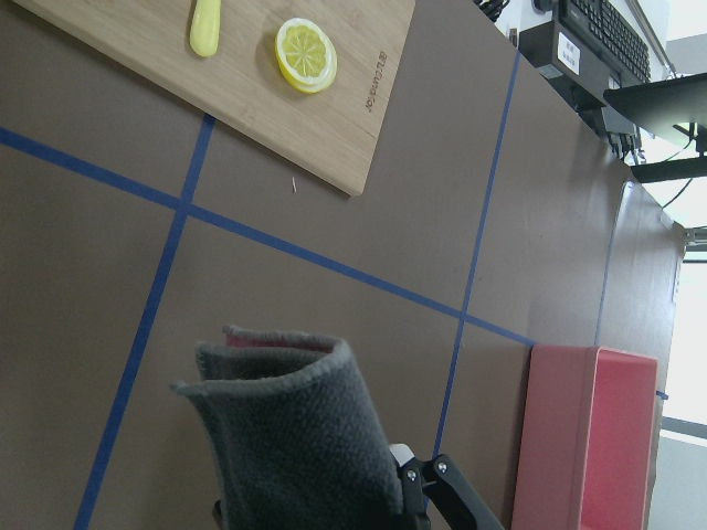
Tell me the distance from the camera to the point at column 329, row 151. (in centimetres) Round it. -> around 50 cm
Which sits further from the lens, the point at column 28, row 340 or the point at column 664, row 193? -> the point at column 664, row 193
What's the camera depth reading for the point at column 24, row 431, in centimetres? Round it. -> around 35 cm
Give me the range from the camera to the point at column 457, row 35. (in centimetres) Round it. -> around 65 cm
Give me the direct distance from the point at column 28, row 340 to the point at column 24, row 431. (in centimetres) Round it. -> around 6 cm
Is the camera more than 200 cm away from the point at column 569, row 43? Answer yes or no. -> no
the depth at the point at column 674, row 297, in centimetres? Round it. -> around 120 cm
